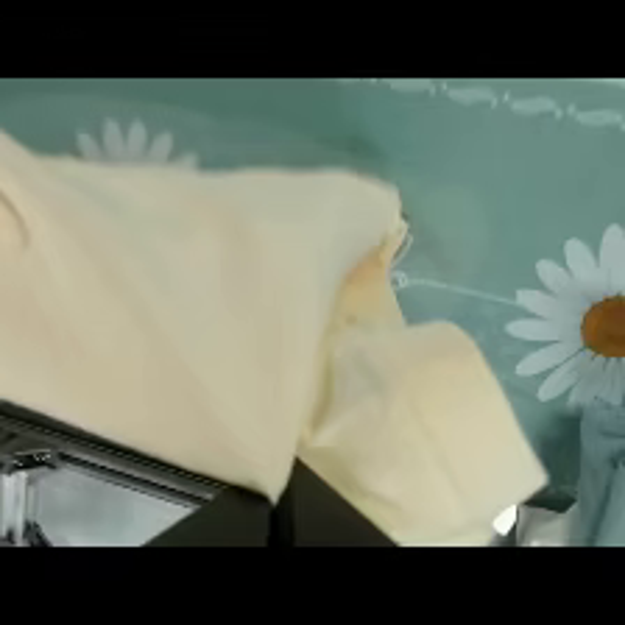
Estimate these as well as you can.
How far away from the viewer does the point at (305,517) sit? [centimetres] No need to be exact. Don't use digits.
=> Fifteen centimetres
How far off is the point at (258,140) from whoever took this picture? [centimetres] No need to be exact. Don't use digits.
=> Forty-one centimetres
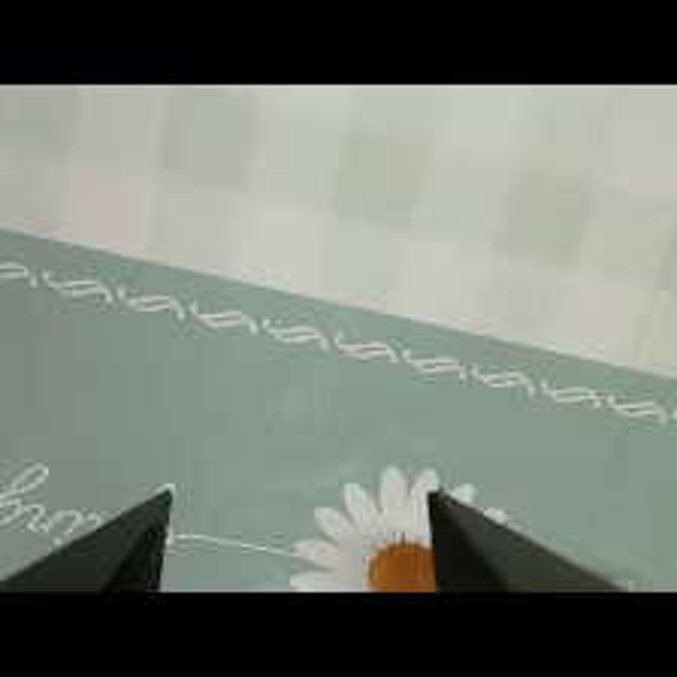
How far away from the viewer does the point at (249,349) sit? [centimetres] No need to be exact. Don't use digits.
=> Thirty-four centimetres
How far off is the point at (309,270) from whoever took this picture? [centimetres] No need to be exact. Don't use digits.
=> Thirty-three centimetres
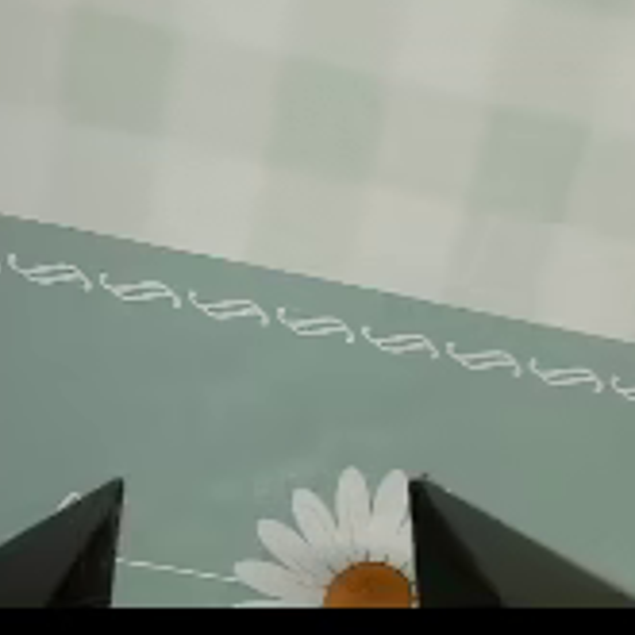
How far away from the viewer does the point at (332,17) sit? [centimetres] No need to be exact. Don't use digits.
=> Thirty-three centimetres
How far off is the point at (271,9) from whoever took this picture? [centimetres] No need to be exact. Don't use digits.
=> Thirty-three centimetres
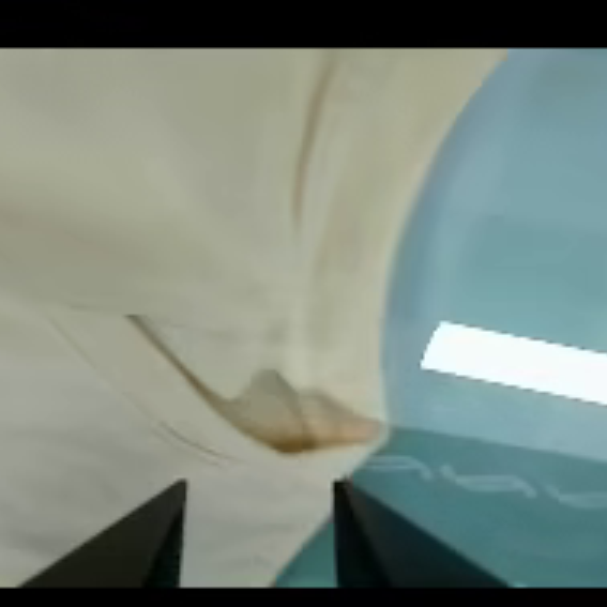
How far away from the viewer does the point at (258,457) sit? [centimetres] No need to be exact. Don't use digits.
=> Twenty-six centimetres
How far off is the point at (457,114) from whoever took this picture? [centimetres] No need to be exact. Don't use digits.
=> Seventeen centimetres
